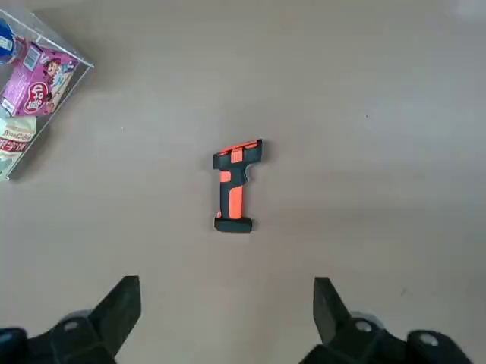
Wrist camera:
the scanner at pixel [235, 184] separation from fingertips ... 42.7 centimetres
